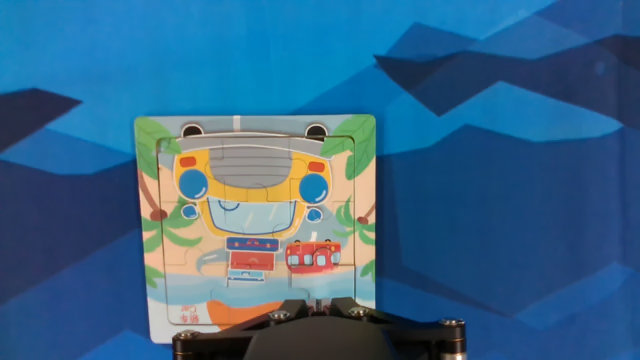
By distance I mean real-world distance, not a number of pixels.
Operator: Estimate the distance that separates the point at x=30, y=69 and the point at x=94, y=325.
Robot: Around 16.9 centimeters
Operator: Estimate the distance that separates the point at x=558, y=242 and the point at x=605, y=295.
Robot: Around 4.8 centimeters
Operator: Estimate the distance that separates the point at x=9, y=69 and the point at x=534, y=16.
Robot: Around 32.0 centimeters
